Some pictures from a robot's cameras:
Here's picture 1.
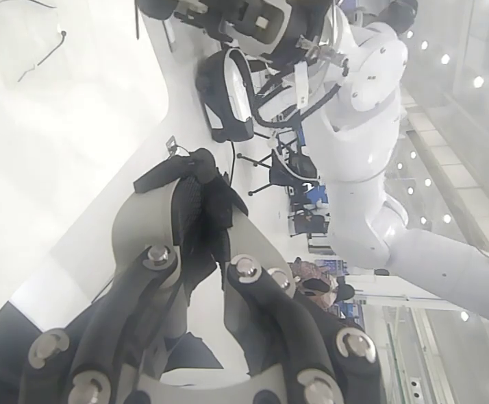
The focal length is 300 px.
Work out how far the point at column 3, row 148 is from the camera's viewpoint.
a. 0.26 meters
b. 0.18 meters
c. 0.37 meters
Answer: a
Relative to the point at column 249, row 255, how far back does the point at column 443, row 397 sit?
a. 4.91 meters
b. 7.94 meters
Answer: a
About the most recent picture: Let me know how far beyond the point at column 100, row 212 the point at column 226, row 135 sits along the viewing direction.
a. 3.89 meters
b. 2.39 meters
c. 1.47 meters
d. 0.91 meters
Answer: c
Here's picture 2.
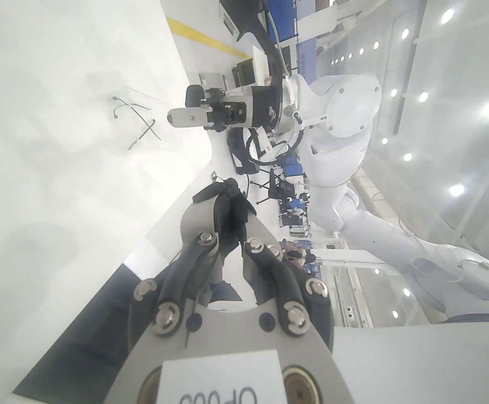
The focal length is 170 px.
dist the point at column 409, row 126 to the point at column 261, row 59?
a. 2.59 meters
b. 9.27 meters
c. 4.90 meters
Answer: c
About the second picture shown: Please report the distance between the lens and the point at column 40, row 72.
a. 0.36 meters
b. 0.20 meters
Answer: b
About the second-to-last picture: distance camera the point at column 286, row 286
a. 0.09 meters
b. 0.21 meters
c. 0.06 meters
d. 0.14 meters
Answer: a
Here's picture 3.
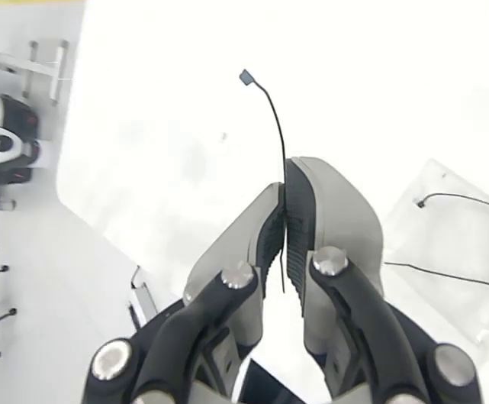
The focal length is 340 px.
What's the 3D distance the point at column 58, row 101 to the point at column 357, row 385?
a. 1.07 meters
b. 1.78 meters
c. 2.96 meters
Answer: c
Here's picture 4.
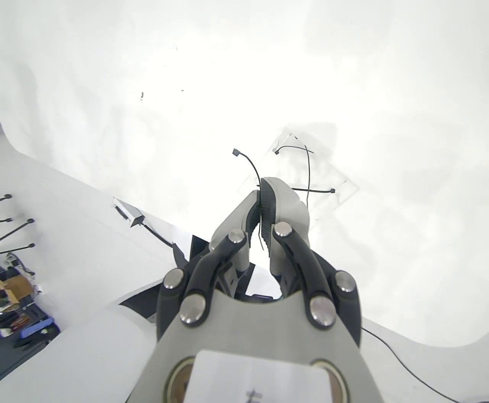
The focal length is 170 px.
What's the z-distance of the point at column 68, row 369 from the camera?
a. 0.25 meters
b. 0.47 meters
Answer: a
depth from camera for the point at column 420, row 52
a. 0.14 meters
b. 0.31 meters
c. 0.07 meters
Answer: a
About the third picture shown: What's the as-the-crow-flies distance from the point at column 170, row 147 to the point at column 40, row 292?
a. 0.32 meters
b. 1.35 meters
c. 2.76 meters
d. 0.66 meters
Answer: c
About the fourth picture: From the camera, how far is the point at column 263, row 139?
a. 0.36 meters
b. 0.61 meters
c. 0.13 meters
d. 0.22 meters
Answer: d
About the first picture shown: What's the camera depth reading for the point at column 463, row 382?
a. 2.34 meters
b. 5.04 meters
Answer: b
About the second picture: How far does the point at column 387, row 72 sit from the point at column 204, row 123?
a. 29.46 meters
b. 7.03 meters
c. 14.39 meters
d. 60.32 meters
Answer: b
